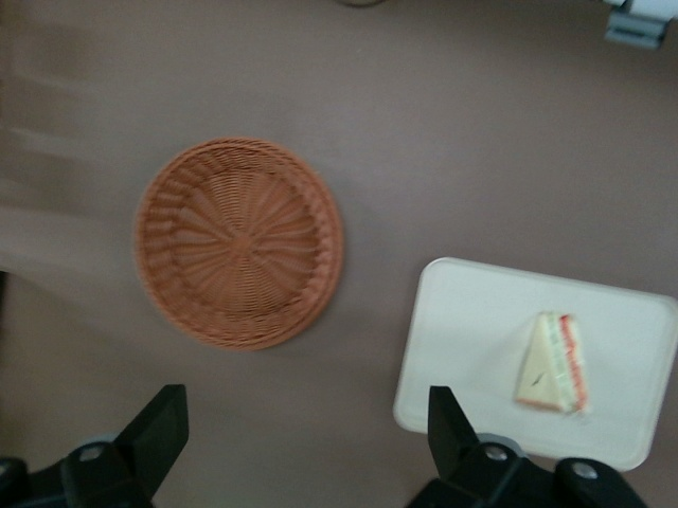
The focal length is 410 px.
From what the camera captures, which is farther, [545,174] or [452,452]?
[545,174]

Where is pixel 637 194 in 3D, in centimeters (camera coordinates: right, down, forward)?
(42.1, -9.3, 58.1)

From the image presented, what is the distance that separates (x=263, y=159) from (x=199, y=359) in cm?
32.2

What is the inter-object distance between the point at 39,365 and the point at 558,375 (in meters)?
0.805

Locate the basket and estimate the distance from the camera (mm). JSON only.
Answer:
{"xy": [238, 241], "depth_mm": 604}

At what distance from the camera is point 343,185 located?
60.2 centimetres

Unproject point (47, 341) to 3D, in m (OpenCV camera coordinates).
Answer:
(-0.468, 0.130, 0.649)

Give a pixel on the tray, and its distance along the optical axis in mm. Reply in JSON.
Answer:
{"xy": [477, 318], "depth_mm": 606}

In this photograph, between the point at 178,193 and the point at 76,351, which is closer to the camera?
the point at 178,193

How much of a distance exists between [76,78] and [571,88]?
2.366 ft

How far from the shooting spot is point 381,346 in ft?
2.031

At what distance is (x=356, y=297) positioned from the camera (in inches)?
24.21

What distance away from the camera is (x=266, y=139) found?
60.2 centimetres

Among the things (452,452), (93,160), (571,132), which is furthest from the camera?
(93,160)

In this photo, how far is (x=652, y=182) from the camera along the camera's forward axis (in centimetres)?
57.9

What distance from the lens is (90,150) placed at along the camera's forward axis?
61.9 cm

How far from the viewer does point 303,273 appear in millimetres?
600

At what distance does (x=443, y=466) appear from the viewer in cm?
12.7

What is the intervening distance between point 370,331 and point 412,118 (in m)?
0.319

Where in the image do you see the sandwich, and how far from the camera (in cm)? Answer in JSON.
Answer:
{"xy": [553, 365], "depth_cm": 60.4}
